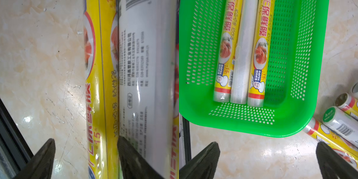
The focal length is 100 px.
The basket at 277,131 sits 18.5 centimeters from the camera.
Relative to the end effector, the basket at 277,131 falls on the right.
